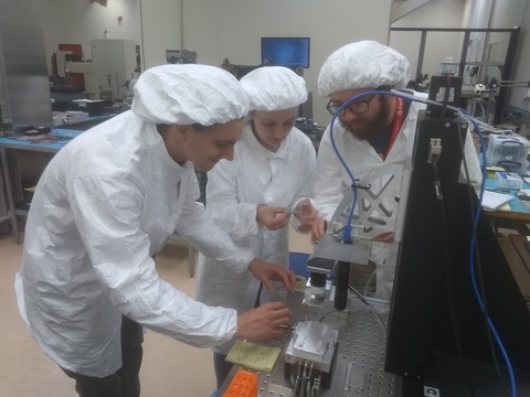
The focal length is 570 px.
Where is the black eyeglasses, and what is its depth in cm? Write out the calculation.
Pixel: (351, 106)
Edge pixels: (326, 108), (369, 103)
Size in the image = sqrt((369 - 326)^2 + (108 - 103)^2) = 43 px
Actual size: about 14.5 cm
Distance from the camera = focal length * actual size / size in the image = 570 * 14.5 / 43 = 192.2 cm
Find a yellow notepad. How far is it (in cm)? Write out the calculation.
Pixel: (253, 355)
Edge pixels: (229, 352), (276, 360)
Size in the image = sqrt((276 - 229)^2 + (360 - 352)^2) = 48 px
Actual size: about 11.2 cm
Distance from the camera = focal length * actual size / size in the image = 570 * 11.2 / 48 = 133.0 cm
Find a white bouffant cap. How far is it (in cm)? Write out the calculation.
Pixel: (189, 95)
Edge pixels: (135, 94), (247, 98)
Size in the image = sqrt((247 - 135)^2 + (98 - 94)^2) = 112 px
Actual size: about 27.2 cm
Distance from the camera = focal length * actual size / size in the image = 570 * 27.2 / 112 = 138.4 cm
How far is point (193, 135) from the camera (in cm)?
141.8
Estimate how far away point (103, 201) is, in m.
1.305
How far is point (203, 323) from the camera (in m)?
1.353
